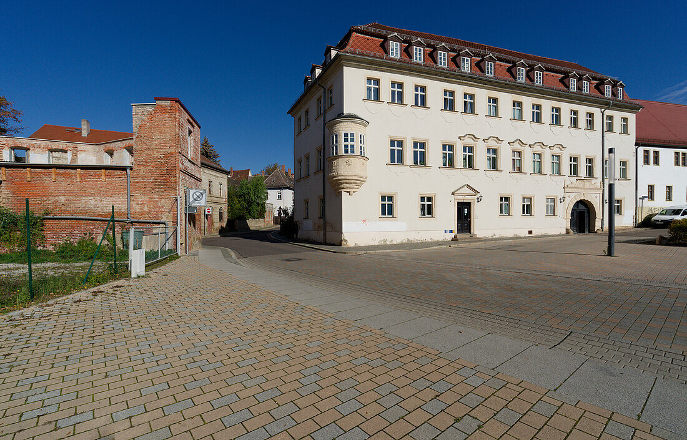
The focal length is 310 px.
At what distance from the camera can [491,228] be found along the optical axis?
2500 cm

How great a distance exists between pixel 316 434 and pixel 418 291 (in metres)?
5.50

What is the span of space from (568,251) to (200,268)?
1698 centimetres

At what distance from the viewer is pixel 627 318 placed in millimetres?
5199

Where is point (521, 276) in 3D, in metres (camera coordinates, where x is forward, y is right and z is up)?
(9.32, 5.30, -1.69)

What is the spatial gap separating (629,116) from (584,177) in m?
8.91

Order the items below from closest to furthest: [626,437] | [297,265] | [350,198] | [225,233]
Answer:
[626,437] < [297,265] < [350,198] < [225,233]

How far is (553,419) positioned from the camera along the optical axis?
2537mm

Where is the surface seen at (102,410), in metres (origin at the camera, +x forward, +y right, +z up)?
(2.69, -2.07, -1.64)

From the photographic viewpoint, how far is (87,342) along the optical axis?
4.30m

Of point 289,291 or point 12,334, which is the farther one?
point 289,291

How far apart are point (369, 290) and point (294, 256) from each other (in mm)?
8642

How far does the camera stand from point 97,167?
1457 centimetres

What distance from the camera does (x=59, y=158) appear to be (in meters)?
27.7

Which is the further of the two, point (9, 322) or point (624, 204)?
point (624, 204)

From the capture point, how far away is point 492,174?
2511 cm

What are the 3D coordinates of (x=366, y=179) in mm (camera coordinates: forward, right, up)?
(20984, 1568, 2717)

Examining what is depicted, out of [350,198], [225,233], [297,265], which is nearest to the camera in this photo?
[297,265]

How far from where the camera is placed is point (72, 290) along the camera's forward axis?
743 cm

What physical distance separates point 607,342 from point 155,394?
546cm

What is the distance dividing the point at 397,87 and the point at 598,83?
22.9m

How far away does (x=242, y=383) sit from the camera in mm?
3164

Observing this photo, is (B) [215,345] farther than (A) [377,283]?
No
